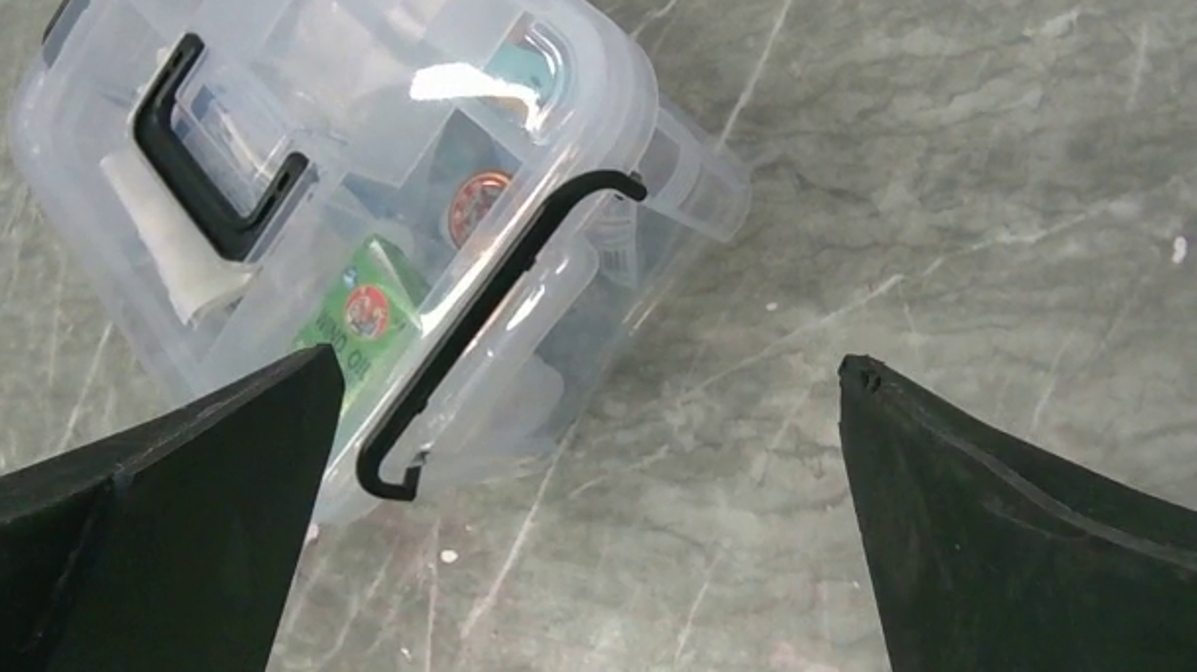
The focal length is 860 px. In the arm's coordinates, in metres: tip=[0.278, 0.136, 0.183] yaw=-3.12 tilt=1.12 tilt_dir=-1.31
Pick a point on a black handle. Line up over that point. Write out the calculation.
Black handle: at (578, 187)
Spot straight below the gripper: (822, 400)
Error right in the image: about -0.025 m
Error up in the image: about 0.048 m
Image right, in the arm's axes = (cos(yaw), sin(yaw)) = (cos(-3.12), sin(-3.12)) = (-1.000, -0.022)
Image up, in the arm's axes = (-sin(yaw), cos(yaw)) = (0.022, -1.000)
Move = error right * image right + error up * image up = -0.025 * (-1.000, -0.022) + 0.048 * (0.022, -1.000) = (0.026, -0.047) m
New position = tip + move = (0.278, 0.136) + (0.026, -0.047) = (0.304, 0.089) m
Distance to move = sqrt(0.026^2 + (-0.047)^2) = 0.054 m
Lined up already (within 0.02 m)? 0.054 >= 0.02, so no
